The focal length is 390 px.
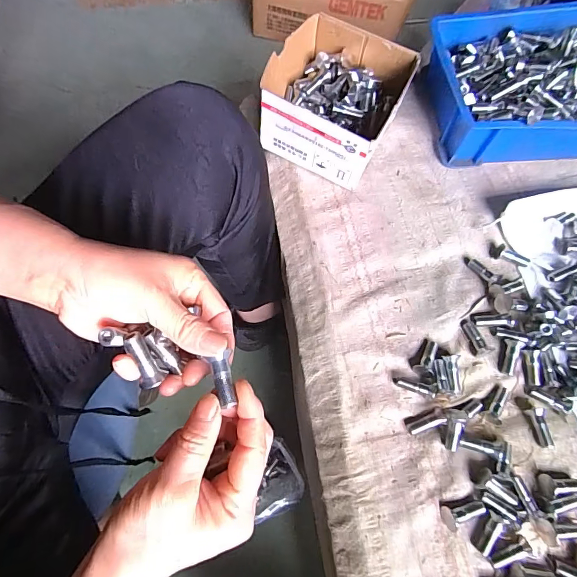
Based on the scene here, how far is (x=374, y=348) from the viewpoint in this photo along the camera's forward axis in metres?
0.389

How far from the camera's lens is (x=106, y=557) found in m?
0.199

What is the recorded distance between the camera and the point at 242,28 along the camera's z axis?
1019mm

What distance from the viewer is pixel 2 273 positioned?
0.761 ft

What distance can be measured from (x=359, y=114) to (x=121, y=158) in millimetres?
270

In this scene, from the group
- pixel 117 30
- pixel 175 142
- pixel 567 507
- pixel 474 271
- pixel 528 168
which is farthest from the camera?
pixel 117 30

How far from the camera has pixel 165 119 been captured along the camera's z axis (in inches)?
12.11

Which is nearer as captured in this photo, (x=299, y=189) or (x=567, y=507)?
(x=567, y=507)

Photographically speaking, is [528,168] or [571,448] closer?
[571,448]

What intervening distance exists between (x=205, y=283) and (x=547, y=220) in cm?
41.3

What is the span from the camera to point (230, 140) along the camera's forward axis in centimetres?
31.8

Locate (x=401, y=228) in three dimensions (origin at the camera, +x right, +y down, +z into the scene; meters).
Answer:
(0.131, -0.070, 0.447)

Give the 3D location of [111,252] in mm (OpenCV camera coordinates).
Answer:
(-106, -21, 233)

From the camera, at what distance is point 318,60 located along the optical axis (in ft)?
1.569

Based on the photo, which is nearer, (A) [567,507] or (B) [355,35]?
(A) [567,507]

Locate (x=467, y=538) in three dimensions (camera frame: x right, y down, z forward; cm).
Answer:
(15.3, 21.4, 33.2)

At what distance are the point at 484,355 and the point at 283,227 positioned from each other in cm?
25.3

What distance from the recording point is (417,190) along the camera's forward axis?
0.466 metres

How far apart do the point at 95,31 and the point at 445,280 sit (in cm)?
110.3

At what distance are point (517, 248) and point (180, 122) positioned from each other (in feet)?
1.272

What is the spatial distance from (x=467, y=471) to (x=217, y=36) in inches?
43.82

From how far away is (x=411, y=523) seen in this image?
0.331 meters

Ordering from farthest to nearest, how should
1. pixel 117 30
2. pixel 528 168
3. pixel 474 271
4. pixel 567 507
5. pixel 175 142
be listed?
1. pixel 117 30
2. pixel 528 168
3. pixel 474 271
4. pixel 567 507
5. pixel 175 142
